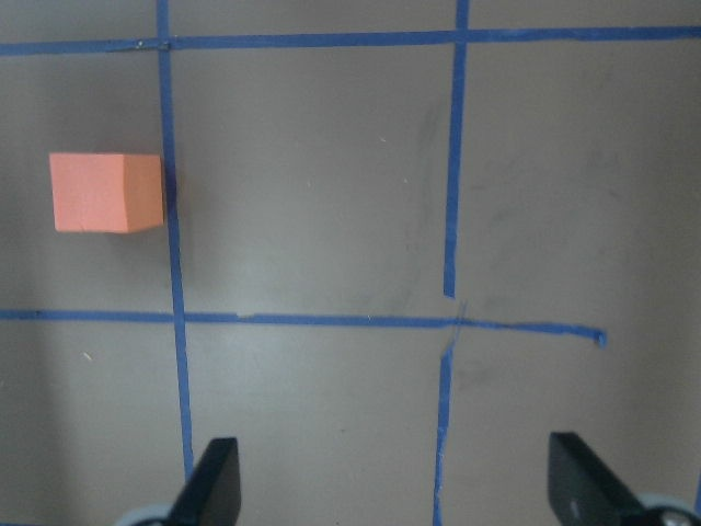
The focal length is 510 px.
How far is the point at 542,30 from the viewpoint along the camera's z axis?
0.40m

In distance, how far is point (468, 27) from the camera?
0.40 metres

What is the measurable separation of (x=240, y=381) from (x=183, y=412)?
6.7cm

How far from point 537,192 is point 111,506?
515 mm

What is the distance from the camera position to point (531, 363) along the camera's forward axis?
0.45 meters

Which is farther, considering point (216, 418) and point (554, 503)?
point (216, 418)

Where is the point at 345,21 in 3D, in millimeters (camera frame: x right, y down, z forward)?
(-5, -195, 406)

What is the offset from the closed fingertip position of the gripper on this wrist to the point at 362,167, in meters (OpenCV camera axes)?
(-0.004, -0.140, 0.269)

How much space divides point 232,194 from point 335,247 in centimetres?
10.1

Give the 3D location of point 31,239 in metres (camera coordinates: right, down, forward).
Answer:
(-0.296, -0.024, 0.468)

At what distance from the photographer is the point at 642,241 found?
16.62 inches

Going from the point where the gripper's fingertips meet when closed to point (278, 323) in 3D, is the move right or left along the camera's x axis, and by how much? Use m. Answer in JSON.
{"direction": "left", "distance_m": 0.079}

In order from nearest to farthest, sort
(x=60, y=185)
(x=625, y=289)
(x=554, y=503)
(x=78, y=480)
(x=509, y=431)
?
(x=554, y=503), (x=60, y=185), (x=625, y=289), (x=509, y=431), (x=78, y=480)

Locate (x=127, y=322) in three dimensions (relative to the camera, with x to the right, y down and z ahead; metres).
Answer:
(-0.210, 0.054, 0.476)

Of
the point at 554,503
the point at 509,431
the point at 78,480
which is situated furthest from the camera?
the point at 78,480

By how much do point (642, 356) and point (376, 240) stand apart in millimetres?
253

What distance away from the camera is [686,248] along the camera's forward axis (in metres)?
0.42

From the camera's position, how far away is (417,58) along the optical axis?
0.41m

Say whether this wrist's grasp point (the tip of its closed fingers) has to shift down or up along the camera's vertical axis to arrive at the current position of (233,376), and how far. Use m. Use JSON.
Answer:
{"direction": "down", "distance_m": 0.047}

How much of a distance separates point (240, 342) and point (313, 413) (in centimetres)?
9.6

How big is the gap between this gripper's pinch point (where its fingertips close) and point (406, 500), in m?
0.37

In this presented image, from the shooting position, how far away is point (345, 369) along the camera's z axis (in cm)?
46.8

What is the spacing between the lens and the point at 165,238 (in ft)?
1.50

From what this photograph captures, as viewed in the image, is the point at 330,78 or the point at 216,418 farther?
the point at 216,418

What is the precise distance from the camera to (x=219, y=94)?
0.43 metres

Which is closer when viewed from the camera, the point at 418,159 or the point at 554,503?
the point at 554,503

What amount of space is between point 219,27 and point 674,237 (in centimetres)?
41.2
